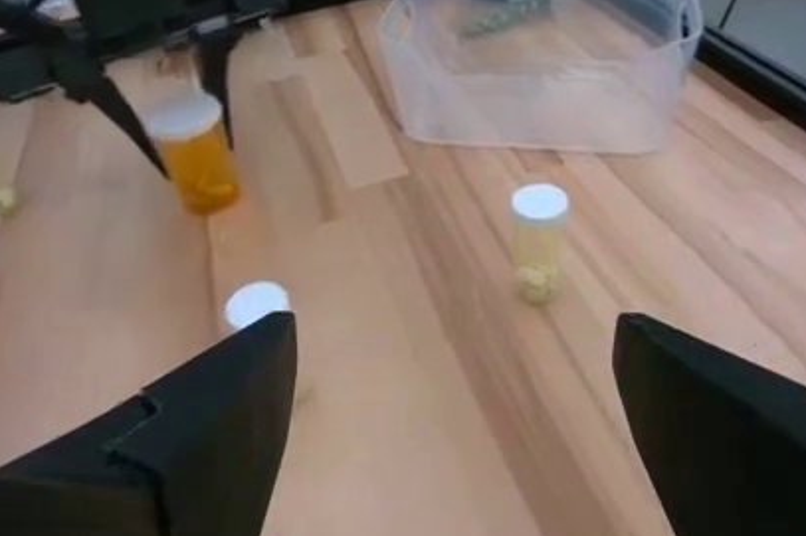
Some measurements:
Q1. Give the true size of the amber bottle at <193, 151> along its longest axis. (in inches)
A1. 3 inches

